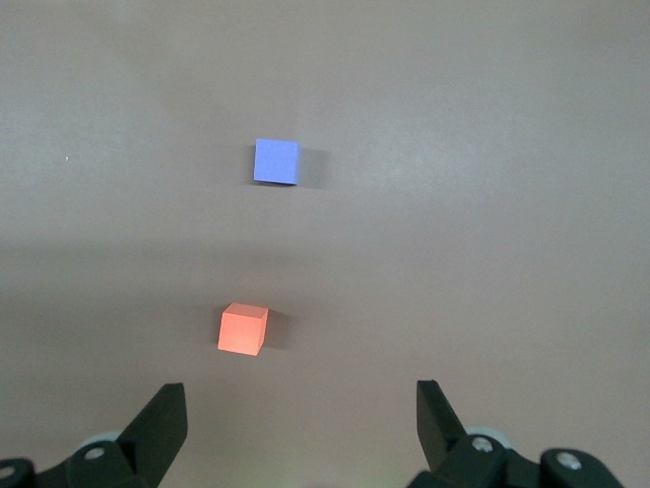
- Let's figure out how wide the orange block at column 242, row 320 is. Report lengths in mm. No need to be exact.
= 67
